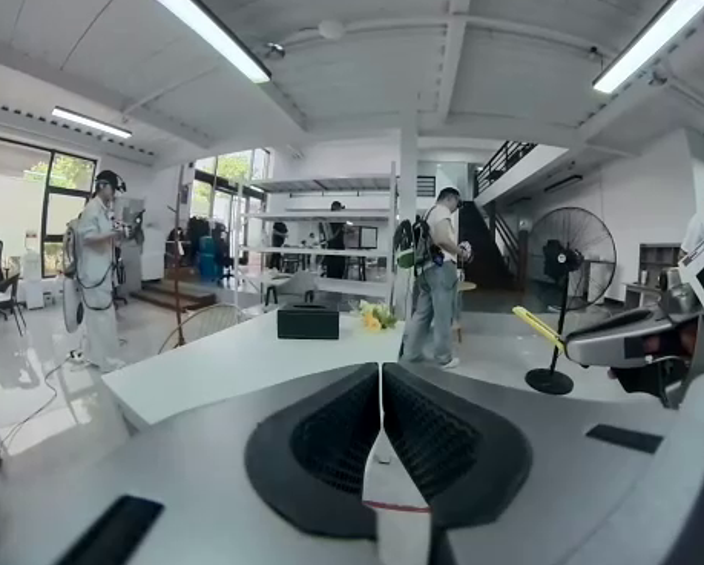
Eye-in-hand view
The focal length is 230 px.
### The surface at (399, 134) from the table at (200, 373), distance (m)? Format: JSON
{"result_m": 3.14}

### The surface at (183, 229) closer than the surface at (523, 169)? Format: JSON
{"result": false}

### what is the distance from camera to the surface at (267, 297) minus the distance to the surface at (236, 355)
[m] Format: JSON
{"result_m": 1.75}

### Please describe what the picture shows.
A wide-angle view from a gripper shows a bright, white-walled workspace where people wearing backpacks stand around a white table.

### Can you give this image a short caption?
Gripper's view of a busy indoor workspace

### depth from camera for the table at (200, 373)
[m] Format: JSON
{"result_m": 0.50}

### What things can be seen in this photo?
There are gripper jaws, a white table with a black box and yellow flowers, a white shelf rack, a large standing fan, ceiling lights and several people.

